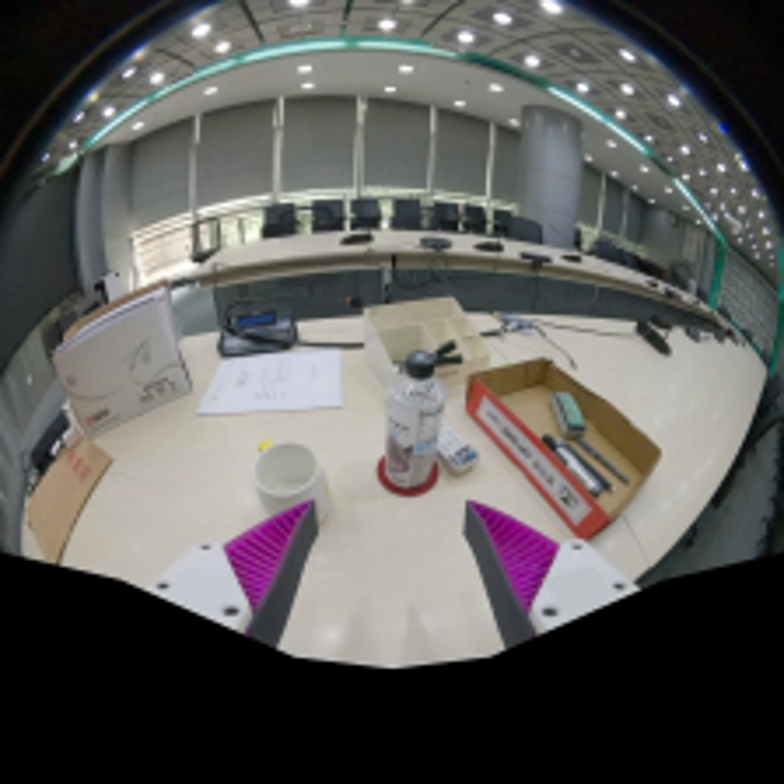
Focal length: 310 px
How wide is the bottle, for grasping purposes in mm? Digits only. 56
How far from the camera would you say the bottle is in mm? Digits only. 329
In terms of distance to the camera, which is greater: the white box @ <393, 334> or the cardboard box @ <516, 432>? white box
